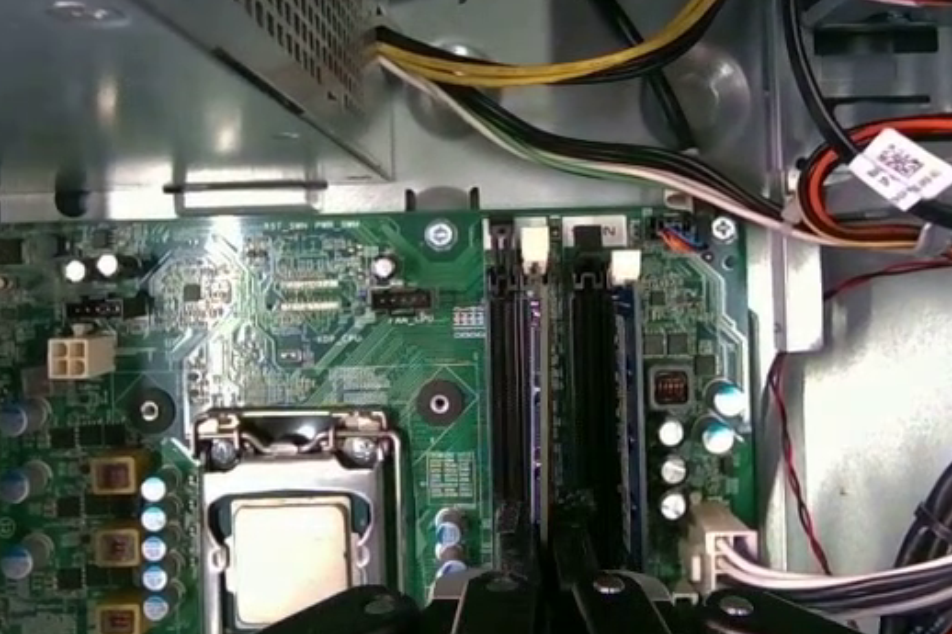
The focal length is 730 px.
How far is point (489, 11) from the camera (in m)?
0.200
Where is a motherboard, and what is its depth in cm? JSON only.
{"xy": [197, 427], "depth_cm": 18.3}
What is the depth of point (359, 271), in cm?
18.8
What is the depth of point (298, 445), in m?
0.184
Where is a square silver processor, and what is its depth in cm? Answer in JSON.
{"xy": [291, 543], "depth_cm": 18.0}
